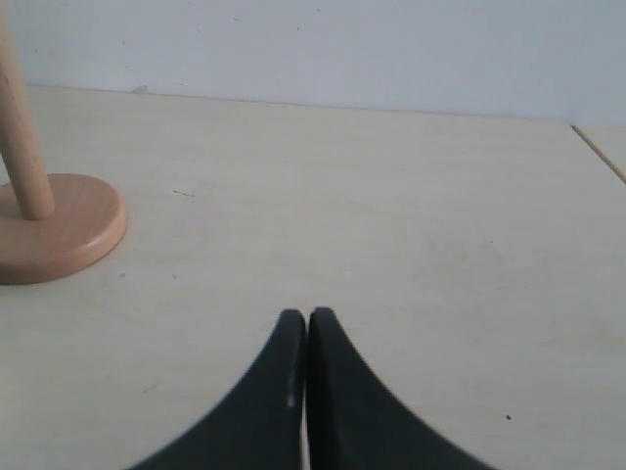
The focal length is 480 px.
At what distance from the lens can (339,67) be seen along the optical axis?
25.25 inches

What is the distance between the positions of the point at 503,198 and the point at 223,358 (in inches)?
13.25

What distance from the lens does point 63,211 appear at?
404 millimetres

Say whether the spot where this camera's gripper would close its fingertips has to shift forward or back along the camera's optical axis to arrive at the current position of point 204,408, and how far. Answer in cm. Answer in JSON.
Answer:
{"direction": "forward", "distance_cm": 16.4}

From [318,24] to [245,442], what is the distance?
60.9 cm

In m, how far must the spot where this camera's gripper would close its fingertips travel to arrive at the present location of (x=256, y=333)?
0.221

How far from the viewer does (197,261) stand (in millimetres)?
391

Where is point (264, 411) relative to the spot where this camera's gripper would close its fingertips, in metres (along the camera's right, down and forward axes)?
(-0.007, -0.002, -0.047)

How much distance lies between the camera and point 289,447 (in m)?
0.064

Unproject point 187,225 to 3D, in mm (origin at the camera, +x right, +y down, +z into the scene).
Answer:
(-110, 9, 429)

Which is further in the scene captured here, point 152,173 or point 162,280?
point 152,173

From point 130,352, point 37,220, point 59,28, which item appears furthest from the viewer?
point 59,28

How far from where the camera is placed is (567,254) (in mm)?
430

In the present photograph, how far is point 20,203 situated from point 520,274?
410 mm

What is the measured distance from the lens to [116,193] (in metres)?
0.431

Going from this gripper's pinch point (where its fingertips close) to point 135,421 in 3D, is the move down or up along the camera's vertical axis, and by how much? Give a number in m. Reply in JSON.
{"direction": "down", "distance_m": 0.085}

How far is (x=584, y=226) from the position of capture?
0.467 metres

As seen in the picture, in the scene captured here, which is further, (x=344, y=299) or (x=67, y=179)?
(x=67, y=179)

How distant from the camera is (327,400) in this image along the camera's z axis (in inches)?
3.16

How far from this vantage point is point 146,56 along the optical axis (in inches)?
25.38

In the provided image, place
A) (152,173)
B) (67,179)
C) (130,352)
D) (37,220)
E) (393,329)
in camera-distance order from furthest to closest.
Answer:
(152,173), (67,179), (37,220), (393,329), (130,352)

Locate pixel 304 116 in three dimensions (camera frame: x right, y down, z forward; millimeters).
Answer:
(-9, -133, 646)

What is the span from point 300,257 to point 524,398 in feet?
0.625

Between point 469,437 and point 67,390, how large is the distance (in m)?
0.237

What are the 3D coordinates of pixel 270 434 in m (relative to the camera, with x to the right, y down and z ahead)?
(-0.006, 0.030, 0.067)

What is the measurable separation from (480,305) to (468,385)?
0.256 ft

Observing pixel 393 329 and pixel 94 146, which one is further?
pixel 94 146
